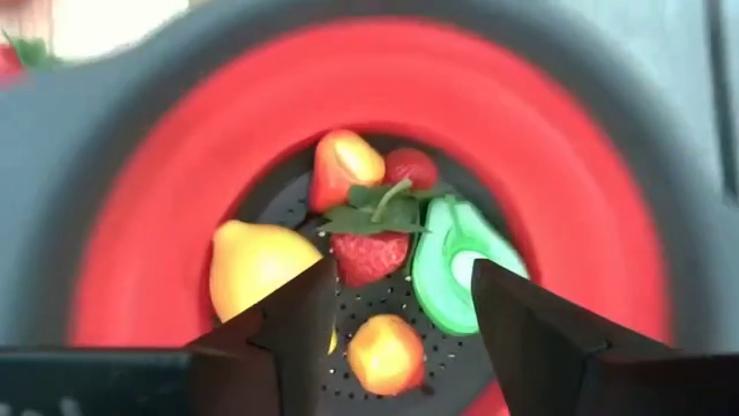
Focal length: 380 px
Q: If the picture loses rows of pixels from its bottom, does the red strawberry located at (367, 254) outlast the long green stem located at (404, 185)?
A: no
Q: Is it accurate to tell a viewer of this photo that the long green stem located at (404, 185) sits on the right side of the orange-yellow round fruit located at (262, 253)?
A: yes
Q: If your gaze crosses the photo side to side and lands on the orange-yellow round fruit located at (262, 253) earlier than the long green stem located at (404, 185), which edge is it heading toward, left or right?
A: right
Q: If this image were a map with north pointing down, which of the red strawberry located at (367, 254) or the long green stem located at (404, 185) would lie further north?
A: the red strawberry
